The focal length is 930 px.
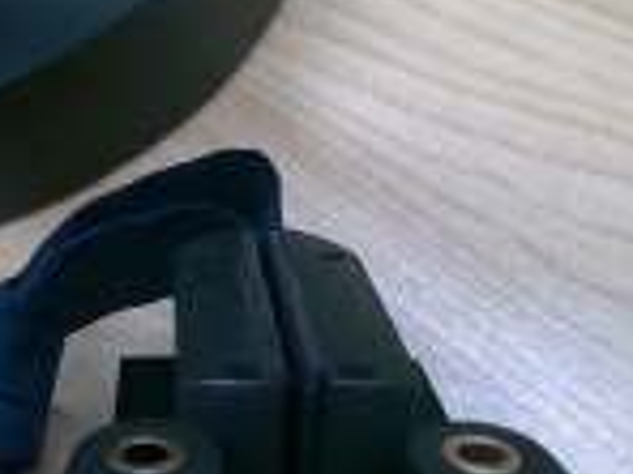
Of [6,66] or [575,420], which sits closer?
[575,420]

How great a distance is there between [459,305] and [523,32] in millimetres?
50

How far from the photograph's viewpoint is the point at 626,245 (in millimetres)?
137

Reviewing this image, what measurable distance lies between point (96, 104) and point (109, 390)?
0.130ft

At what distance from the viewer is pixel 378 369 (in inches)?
3.13

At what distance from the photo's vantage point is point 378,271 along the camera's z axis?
134 mm

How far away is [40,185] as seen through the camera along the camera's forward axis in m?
0.131

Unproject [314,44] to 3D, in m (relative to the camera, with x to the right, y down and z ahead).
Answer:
(-0.001, -0.031, 0.153)

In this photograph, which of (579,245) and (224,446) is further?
(579,245)

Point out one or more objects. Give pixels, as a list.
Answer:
- dark blue fabric strip [14, 326]

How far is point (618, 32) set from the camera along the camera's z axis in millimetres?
155

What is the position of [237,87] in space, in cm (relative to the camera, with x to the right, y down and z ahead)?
(-1.3, -2.4, 14.8)

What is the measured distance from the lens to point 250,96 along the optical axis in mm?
147

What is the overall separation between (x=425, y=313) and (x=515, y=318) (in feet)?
0.039

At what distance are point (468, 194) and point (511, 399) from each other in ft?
0.103

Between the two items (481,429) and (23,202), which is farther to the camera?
(23,202)

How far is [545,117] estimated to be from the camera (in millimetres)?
147

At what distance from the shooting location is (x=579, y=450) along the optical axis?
0.123m
